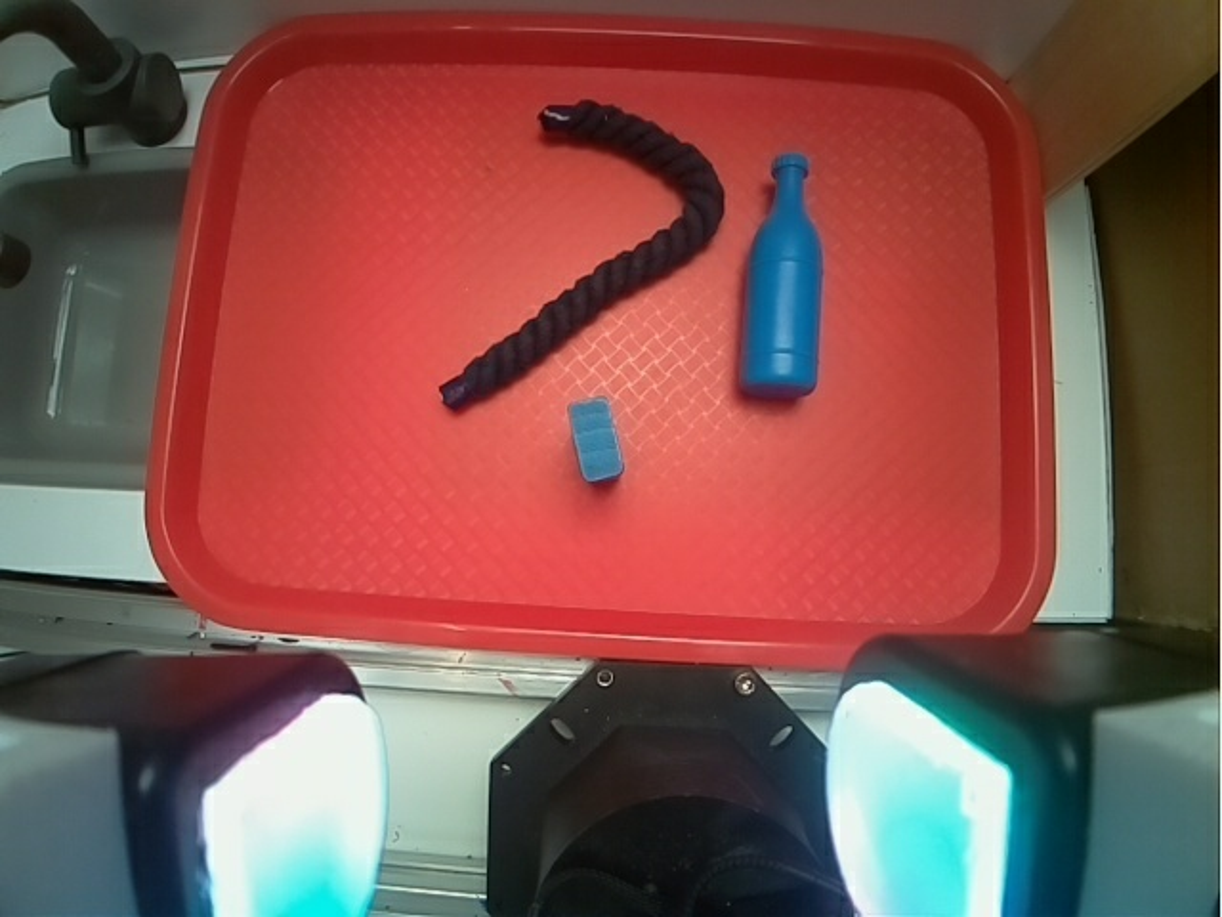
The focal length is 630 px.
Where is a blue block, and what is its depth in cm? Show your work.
Location: (592, 421)
Edge pixels: (587, 402), (605, 480)
Apparent size = √((605 − 587)² + (480 − 402)²) = 80 px
Real size ≈ 3.1 cm
Depth = focal length × real size / apparent size = 630 × 3.1 / 80 = 24.4 cm
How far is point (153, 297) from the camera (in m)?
0.31
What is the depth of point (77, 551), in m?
0.30
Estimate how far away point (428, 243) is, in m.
0.30
